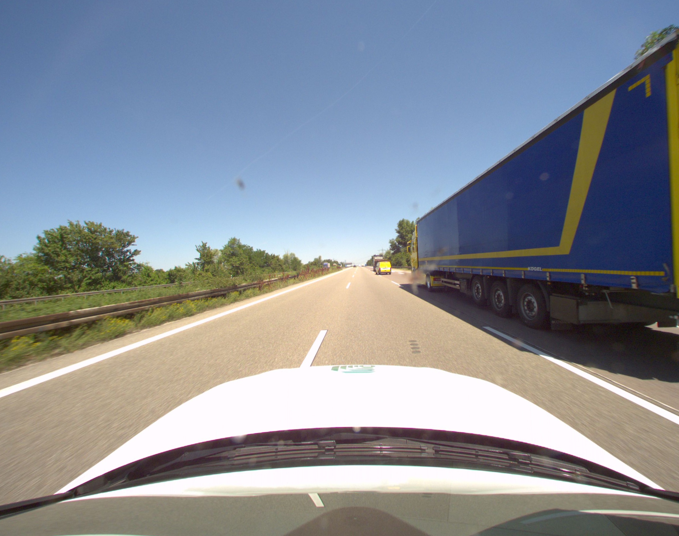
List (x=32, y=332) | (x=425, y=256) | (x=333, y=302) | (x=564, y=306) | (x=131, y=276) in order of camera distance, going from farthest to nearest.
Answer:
(x=131, y=276), (x=425, y=256), (x=333, y=302), (x=32, y=332), (x=564, y=306)

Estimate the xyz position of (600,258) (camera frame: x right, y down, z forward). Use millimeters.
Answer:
(3983, -139, 3950)

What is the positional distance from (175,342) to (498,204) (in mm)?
8322

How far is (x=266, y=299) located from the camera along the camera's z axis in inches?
522

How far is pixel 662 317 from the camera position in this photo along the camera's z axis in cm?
360

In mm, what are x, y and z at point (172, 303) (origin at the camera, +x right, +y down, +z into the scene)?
(-5290, 1119, 8837)

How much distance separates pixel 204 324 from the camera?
785 cm

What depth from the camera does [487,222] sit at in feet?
24.6

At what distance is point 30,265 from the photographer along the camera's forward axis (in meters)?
26.0

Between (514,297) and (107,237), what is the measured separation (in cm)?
4154

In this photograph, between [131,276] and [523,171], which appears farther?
[131,276]

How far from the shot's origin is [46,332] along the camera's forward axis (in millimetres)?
5663

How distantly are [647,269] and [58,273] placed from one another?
39.6 meters

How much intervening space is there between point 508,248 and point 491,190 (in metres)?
1.75

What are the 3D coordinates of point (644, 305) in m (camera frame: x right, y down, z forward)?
(4.46, 0.54, 3.78)

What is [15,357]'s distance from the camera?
5.02m

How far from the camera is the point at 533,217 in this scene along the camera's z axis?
5.44m

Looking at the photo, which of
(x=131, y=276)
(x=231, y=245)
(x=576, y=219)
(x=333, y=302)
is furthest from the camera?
(x=231, y=245)

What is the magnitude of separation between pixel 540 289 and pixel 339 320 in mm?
4759

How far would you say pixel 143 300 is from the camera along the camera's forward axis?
26.1ft

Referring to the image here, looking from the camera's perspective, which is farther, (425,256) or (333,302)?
(425,256)

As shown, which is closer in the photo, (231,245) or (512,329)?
(512,329)

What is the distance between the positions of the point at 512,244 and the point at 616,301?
7.55 feet
